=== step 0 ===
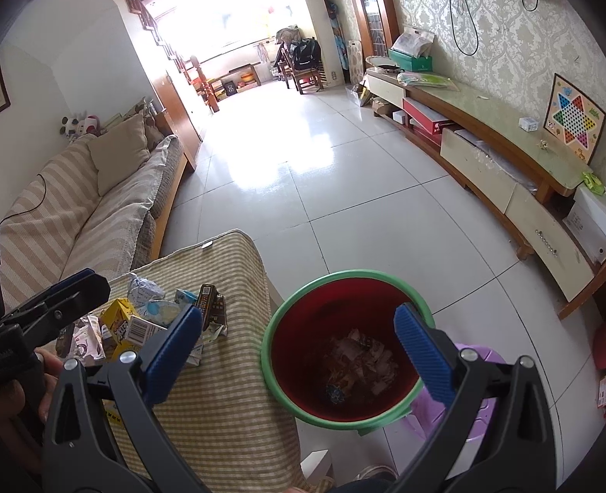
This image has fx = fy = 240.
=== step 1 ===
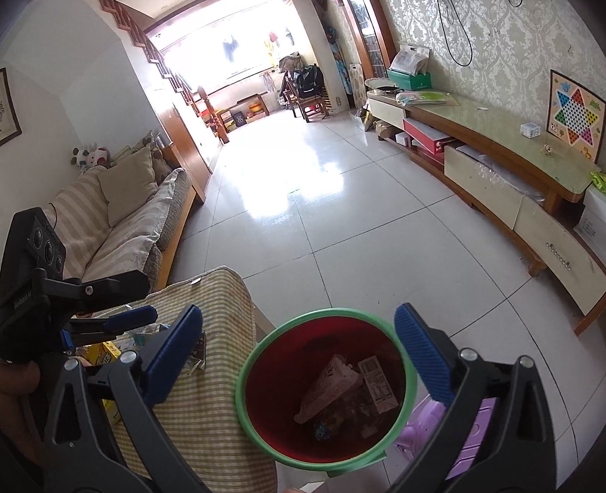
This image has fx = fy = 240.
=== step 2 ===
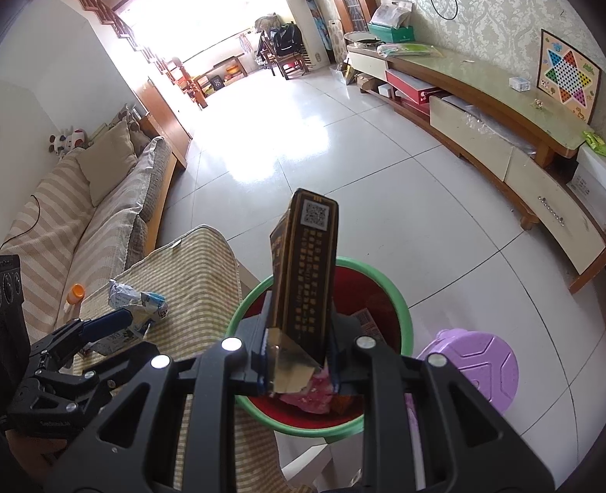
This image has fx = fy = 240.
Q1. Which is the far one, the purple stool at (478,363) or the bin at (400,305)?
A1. the purple stool

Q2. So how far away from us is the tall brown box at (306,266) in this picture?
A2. 9.1 centimeters

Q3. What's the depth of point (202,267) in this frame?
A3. 37.9 centimeters

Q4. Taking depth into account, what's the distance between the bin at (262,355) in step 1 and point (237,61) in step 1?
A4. 447.8 centimeters

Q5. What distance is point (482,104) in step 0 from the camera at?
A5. 72.2 centimeters

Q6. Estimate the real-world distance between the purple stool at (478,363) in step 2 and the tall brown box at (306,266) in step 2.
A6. 46.9 centimeters

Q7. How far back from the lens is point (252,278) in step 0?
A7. 43.0 centimeters

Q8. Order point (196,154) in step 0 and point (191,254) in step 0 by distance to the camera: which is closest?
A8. point (191,254) in step 0

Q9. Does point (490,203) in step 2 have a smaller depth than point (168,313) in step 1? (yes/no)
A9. no

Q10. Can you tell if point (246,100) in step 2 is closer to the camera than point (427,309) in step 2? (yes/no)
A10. no

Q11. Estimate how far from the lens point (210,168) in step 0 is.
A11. 171.5 centimeters

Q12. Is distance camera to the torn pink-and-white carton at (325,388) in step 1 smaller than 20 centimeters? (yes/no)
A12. no

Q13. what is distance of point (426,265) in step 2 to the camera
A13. 70.3 centimeters

